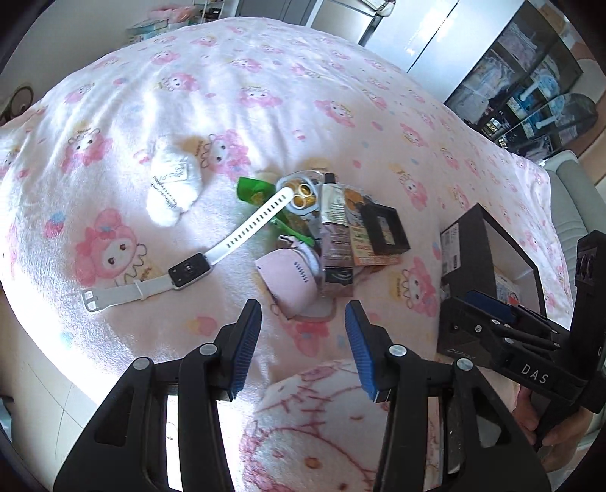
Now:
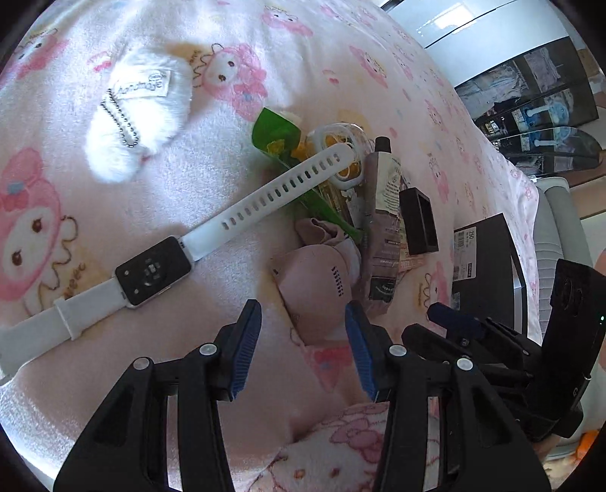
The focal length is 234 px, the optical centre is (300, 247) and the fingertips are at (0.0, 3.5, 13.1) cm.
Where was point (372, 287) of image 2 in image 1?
[328, 274]
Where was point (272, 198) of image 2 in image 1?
[252, 227]
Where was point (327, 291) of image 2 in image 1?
[295, 278]
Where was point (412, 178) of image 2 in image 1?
[378, 195]
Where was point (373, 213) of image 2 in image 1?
[322, 225]
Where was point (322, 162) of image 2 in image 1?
[275, 201]
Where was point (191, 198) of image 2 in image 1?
[209, 232]
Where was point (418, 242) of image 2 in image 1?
[376, 243]
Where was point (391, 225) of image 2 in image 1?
[337, 231]
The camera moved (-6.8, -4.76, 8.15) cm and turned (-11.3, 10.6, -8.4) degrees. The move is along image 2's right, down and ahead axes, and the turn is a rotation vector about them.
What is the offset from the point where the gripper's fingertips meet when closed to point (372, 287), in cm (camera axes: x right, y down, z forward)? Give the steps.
In image 1: (328, 274)
Lens distortion: small
Without the rotation = (328, 274) rotated by (11.3, -10.6, 8.4) degrees = (284, 228)
Disparity in x = 284 - 372 = -88 px
Pixels from centre = 284 - 300 = -16 px
Depth = (focal length · move right - pixels from centre · move ahead) / disparity = (234 · (-6.8) - (-16) · 8.15) / (-88) = (-1591.2 - (-130.4)) / (-88) = -1460.8 / (-88) = 16.6 cm
Right of the camera ≈ 5.3 cm
Down from the camera ≈ 3.0 cm
Offset = (right, down, depth) - fingertips = (5.3, 3.0, 16.6) - (0.0, 3.5, 13.1) = (5.3, -0.5, 3.5) cm
Between the fingers? no
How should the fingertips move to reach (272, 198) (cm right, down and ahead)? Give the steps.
In image 1: (252, 227)
Lens distortion: small
Without the rotation = (252, 227) rotated by (11.3, -10.6, 8.4) degrees = (209, 165)
Disparity in x = 209 - 272 = -63 px
Pixels from centre = 209 - 300 = -91 px
Depth = (focal length · move right - pixels from centre · move ahead) / disparity = (234 · (-6.8) - (-91) · 8.15) / (-63) = (-1591.2 - (-741.65)) / (-63) = -849.55 / (-63) = 13.5 cm
Right of the camera = (x - centre x) · depth / focal length = (272 - 300) · 13.5 / 234 = -1.6 cm
Down from the camera = (y - centre y) · depth / focal length = (198 - 247) · 13.5 / 234 = -2.8 cm
Offset = (right, down, depth) - fingertips = (-1.6, -2.8, 13.5) - (0.0, 3.5, 13.1) = (-1.6, -6.3, 0.4) cm
Between the fingers? no
